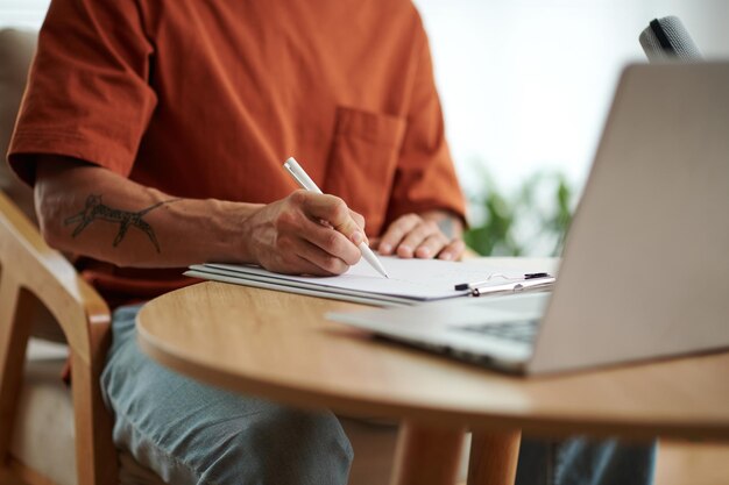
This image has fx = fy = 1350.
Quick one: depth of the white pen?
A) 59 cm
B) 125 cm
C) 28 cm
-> B) 125 cm
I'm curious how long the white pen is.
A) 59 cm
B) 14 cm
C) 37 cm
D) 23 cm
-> B) 14 cm
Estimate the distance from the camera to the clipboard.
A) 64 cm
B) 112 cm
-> B) 112 cm
